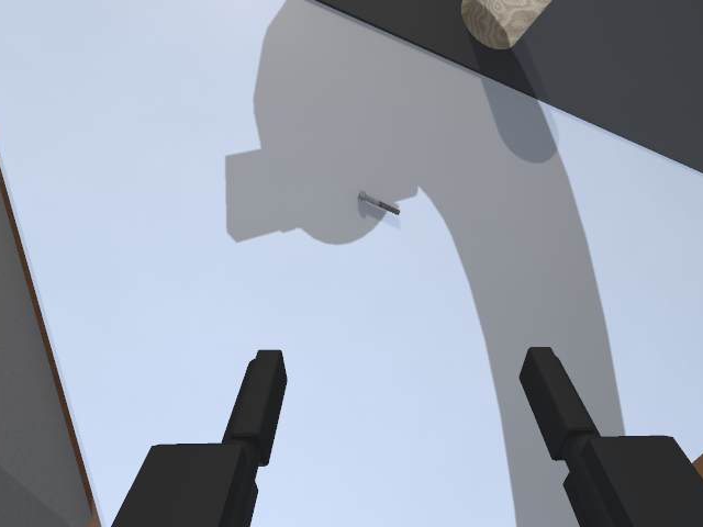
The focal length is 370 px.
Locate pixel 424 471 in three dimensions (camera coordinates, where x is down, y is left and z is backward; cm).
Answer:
(9.4, -3.3, -16.6)

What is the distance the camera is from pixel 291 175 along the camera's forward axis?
0.594 ft

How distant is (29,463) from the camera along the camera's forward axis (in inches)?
21.37

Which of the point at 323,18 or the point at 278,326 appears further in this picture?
the point at 323,18

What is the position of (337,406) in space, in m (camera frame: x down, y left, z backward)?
(0.063, 0.006, -0.163)

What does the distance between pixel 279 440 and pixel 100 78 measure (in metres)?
0.17

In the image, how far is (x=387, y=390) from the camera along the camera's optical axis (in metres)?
0.17

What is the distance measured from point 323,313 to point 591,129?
22.0cm

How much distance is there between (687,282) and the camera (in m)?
0.23

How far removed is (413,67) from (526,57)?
8.5 cm

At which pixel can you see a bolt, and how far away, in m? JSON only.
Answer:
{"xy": [377, 202], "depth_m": 0.185}

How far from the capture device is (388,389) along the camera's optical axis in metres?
0.17

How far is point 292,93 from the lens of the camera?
0.625 feet

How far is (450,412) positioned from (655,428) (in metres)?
0.13

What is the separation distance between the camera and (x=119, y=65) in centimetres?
17.3

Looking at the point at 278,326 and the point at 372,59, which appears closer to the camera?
the point at 278,326

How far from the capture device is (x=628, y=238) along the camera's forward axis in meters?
0.23
